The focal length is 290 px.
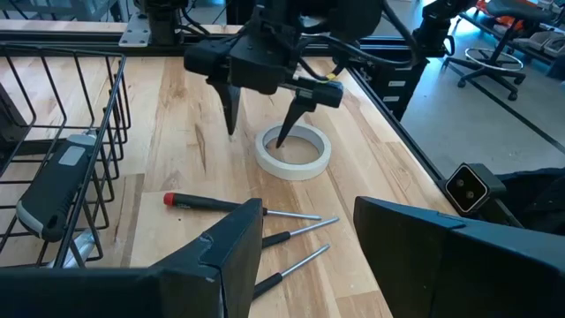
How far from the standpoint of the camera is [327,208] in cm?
32.8

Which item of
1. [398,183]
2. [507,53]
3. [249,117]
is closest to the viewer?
[398,183]

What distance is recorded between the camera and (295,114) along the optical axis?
0.339 m

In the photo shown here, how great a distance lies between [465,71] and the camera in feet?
8.662

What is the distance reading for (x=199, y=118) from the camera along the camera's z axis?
16.81 inches

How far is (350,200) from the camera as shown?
13.38 inches

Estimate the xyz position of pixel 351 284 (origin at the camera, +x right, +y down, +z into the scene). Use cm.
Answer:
(6.2, 11.4, 26.5)

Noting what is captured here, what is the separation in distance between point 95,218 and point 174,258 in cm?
28.5

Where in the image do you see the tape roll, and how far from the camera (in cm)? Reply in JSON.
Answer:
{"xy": [293, 151], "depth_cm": 39.3}

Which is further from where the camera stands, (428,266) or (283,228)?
(283,228)

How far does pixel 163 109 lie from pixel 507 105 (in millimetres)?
2642

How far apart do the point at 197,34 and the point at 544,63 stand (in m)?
3.483

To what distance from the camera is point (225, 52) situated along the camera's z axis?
0.319 metres

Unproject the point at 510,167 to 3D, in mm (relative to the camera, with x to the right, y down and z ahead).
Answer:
(1338, 34, 1677)

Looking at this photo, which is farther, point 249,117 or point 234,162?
point 249,117

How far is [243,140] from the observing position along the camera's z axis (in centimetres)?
40.2

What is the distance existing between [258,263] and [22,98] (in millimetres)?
508

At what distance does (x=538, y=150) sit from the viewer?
1826mm

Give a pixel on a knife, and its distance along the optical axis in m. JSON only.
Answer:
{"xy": [54, 170], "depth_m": 0.259}
